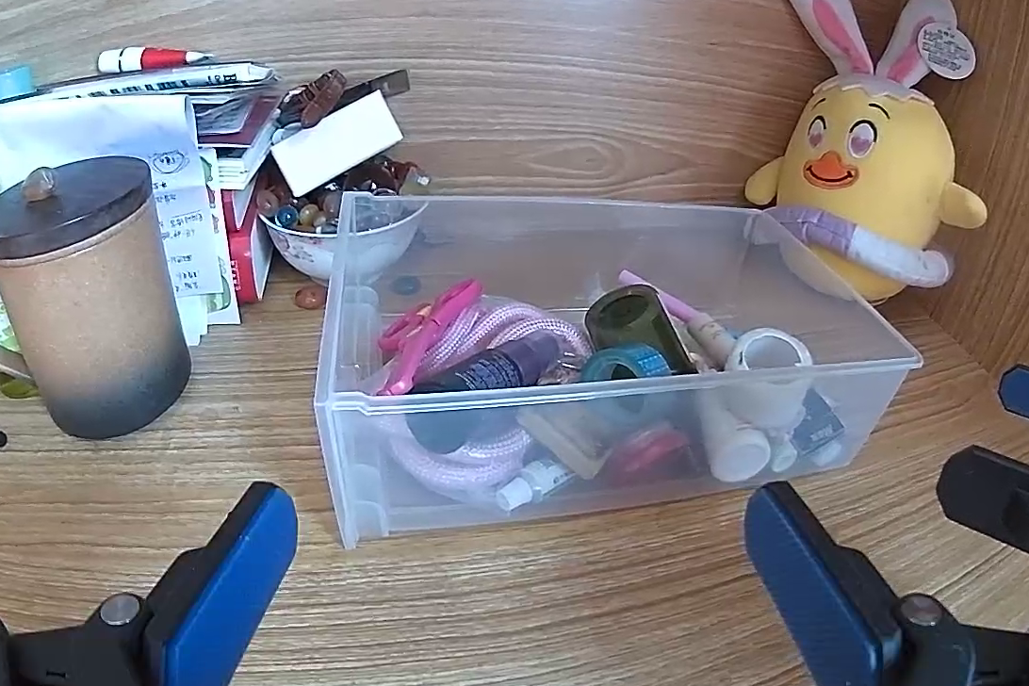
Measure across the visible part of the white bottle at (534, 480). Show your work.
True span ≈ 2.9 cm
Endpoints: (496, 500), (565, 465)
Span in pixels = √((565 − 496)² + (500 − 465)²) = 77 px
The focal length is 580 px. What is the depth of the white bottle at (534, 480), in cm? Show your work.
Depth = focal length × true span ÷ span in pixels = 580 × 2.9 ÷ 77 = 21.8 cm
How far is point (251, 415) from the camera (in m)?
0.259
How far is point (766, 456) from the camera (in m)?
0.238
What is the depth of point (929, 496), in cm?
25.0
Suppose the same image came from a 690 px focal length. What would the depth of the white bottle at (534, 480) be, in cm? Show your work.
Depth = focal length × true span ÷ span in pixels = 690 × 2.9 ÷ 77 = 26.0 cm
